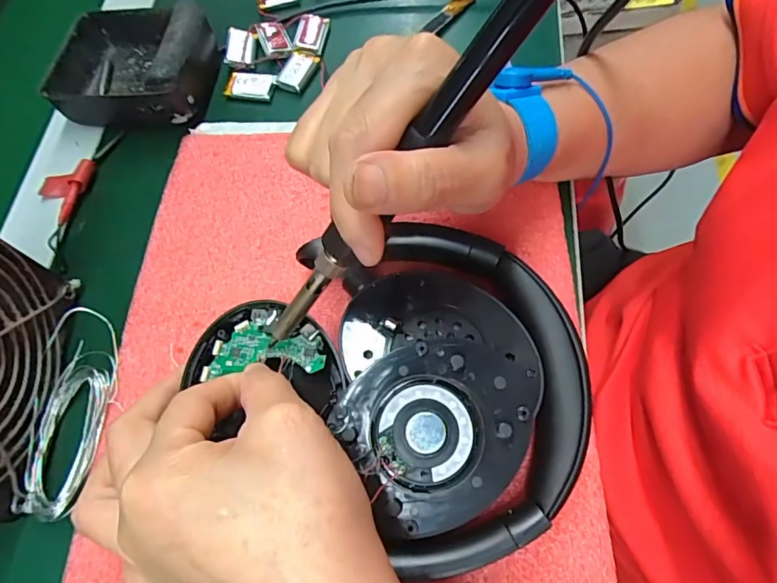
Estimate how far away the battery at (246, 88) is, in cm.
33.0
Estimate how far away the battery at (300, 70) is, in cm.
33.3
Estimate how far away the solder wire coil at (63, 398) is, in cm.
24.0
